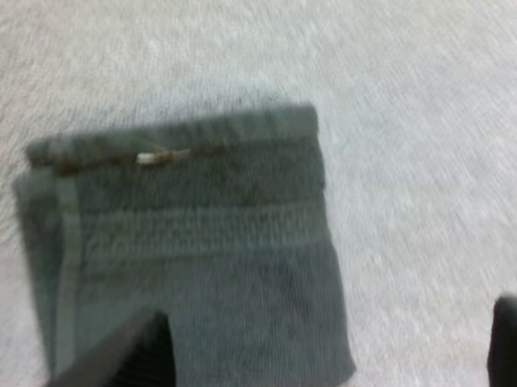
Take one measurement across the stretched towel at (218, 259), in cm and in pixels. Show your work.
Actual size ≈ 14.8 cm
Endpoints: (34, 284), (331, 245)
Apparent size = √((331 − 34)² + (284 − 245)²) = 300 px
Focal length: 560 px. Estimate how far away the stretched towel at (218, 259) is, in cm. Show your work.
Depth = focal length × actual size / apparent size = 560 × 14.8 / 300 = 27.6 cm
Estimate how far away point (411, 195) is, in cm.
30.7
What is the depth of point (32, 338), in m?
0.279
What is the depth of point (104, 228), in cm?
27.5
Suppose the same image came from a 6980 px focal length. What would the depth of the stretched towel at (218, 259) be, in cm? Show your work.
Depth = focal length × actual size / apparent size = 6980 × 14.8 / 300 = 344.3 cm
